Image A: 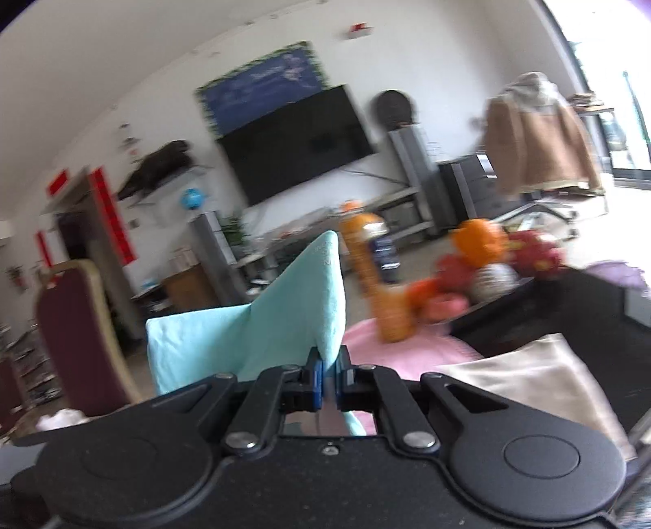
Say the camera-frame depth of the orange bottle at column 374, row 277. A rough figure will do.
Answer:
Around 23 inches.
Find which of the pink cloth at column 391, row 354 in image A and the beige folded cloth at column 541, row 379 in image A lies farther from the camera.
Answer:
The pink cloth, by depth.
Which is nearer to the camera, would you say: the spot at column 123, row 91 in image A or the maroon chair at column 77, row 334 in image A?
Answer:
It looks like the maroon chair at column 77, row 334 in image A is nearer.
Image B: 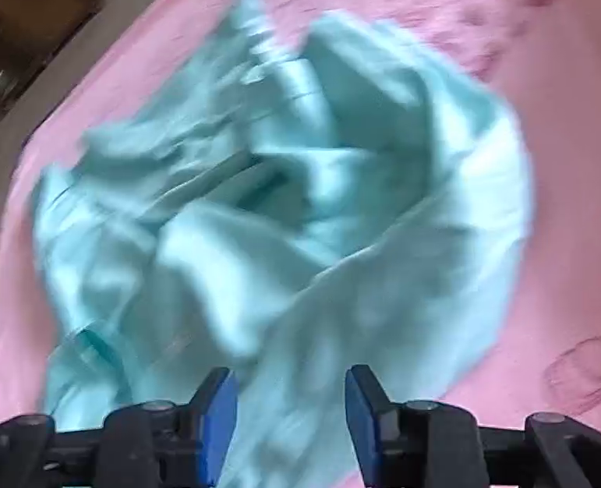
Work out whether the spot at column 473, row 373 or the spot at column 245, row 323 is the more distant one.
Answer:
The farther one is the spot at column 245, row 323.
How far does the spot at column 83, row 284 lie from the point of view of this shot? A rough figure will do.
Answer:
About 16 inches.
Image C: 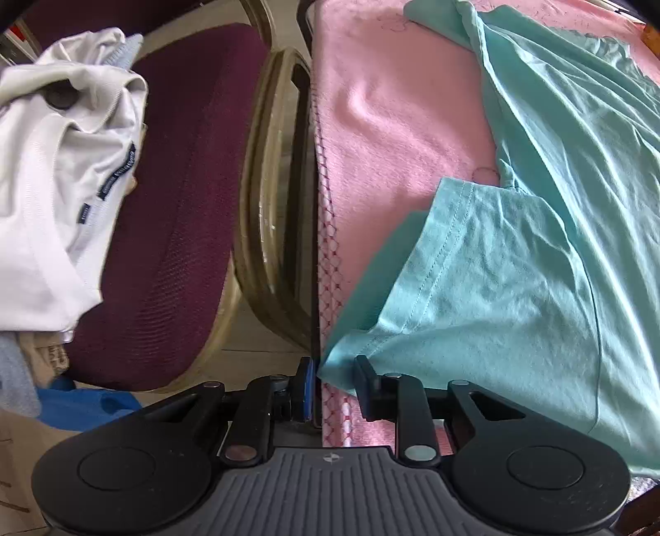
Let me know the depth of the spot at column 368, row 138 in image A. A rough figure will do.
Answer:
Close to 93 inches.
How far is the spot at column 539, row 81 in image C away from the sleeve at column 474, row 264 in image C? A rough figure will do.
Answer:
About 7 inches apart.
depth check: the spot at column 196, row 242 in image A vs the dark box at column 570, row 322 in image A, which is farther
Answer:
The spot at column 196, row 242 in image A is the more distant one.
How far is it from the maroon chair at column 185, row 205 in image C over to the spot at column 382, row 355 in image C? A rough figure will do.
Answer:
~5 inches
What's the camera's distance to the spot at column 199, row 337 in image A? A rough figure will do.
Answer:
The spot at column 199, row 337 in image A sits about 7 inches away.
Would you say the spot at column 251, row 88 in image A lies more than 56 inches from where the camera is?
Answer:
Yes.
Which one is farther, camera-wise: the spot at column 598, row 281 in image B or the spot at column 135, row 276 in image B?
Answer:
I think the spot at column 135, row 276 in image B.
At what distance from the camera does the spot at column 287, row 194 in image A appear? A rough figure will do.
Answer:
The depth is 99 inches.
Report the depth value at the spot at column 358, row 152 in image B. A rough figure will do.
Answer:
Around 11 inches.
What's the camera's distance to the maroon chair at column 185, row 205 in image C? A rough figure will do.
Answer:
6 inches or so.
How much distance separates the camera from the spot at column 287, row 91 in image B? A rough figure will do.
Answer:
Roughly 11 inches from the viewpoint.
